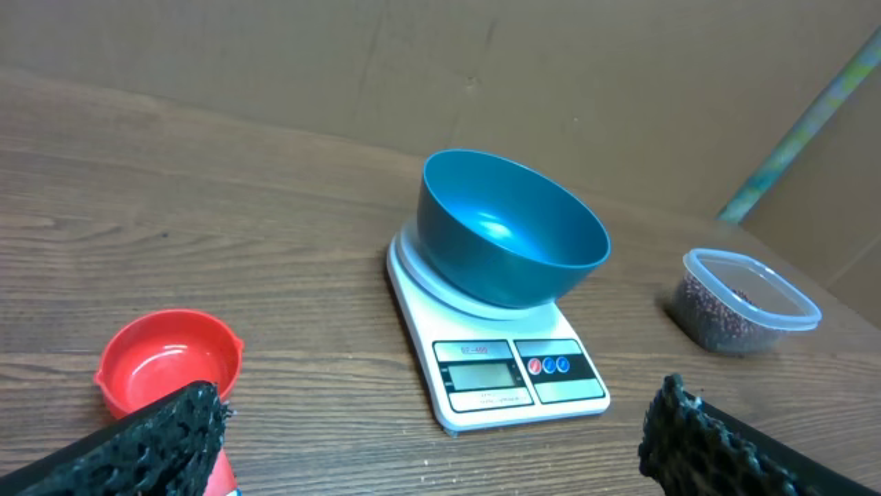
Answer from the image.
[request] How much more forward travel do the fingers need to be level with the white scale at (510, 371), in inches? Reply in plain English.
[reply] The axial distance from the jaws to the white scale at (510, 371) is 7.4 in.
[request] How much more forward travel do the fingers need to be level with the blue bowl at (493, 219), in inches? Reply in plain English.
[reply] The axial distance from the jaws to the blue bowl at (493, 219) is 13.7 in.
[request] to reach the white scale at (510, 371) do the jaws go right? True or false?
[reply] True
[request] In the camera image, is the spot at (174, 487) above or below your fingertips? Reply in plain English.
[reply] The spot at (174, 487) appears below the fingertips in the camera image.
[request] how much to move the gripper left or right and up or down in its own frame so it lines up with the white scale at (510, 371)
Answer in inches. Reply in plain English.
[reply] To line the gripper up with the white scale at (510, 371) in its own frame, it should move 2.0 in right and 6.1 in down.
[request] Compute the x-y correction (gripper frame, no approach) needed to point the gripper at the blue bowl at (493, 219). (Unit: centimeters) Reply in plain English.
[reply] To line the gripper up with the blue bowl at (493, 219) in its own frame, it should move 5.1 cm right and 10.0 cm down.
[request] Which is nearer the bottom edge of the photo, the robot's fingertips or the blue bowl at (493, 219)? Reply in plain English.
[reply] The robot's fingertips are nearer the bottom of the photo than the blue bowl at (493, 219).
